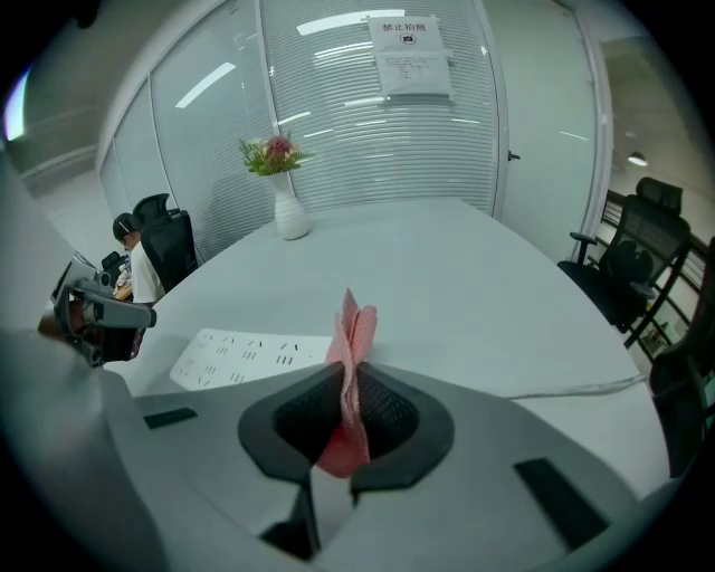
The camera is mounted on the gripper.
> Taking the cloth at (351, 361) as the closer one, how much farther is the strip at (251, 355), in cm?
5.6 centimetres
> Tell me the distance from the camera to the point at (375, 229). Use cm.
45.4 centimetres
> Which is farther out, the point at (292, 302) or the point at (450, 372)?
the point at (292, 302)
> Of the two, the point at (324, 244) and the point at (441, 139), which one is farther back?
the point at (441, 139)
> Determine the distance from the strip at (251, 355) to the point at (375, 229). Use cm.
40.9 centimetres
> Quick sanity check: the point at (297, 311) more than 15 centimetres out from the camera? Return a boolean.
true
> The point at (295, 205) — depth, in cm?
47.3 centimetres
